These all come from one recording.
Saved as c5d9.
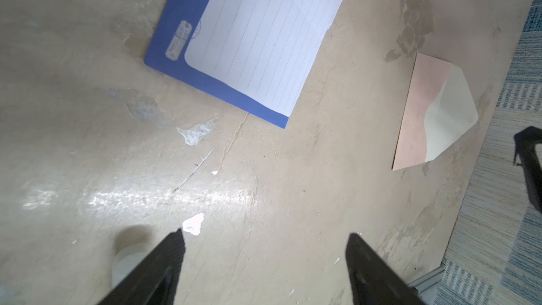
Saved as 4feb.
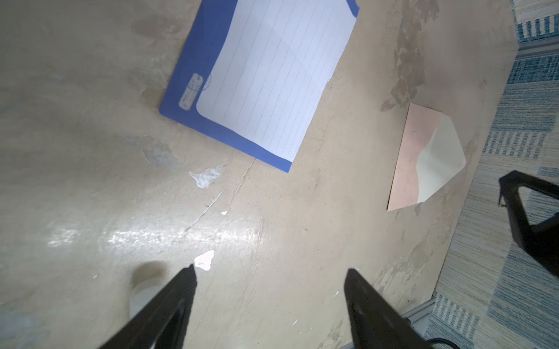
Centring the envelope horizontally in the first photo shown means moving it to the left.
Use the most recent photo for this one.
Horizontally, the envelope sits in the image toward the right.
